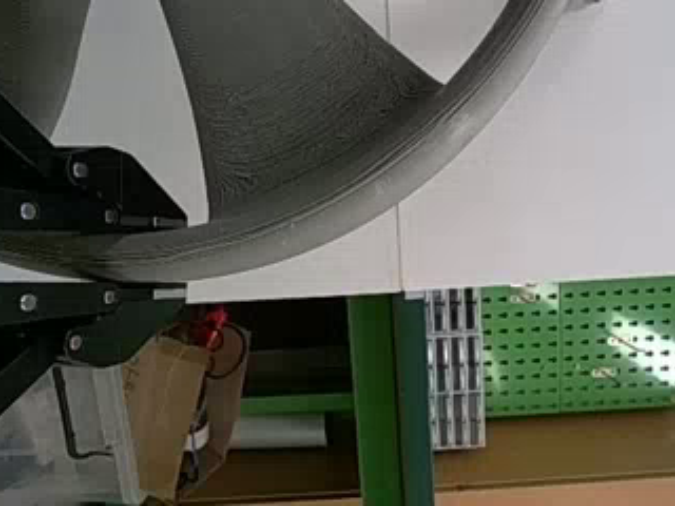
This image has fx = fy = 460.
**Question:** For the log: distance between the cardboard box located at 167,412 and pixel 136,186 (mm)?
**Answer:** About 804 mm.

**Question:** Camera-to-cardboard box located at 167,412 range (mm)?
**Answer:** I'd estimate 835 mm.

**Question:** Who is nearer to the camera, pixel 602,334 or pixel 463,279?
**Answer:** I'd say pixel 463,279.

**Question:** For my depth test, please say which of pixel 433,317 and pixel 395,159 is the farther object.
**Answer:** Pixel 433,317, it's more distant.

**Question:** Measured from the camera, is pixel 644,464 farther than pixel 437,66? (yes/no)
**Answer:** Yes

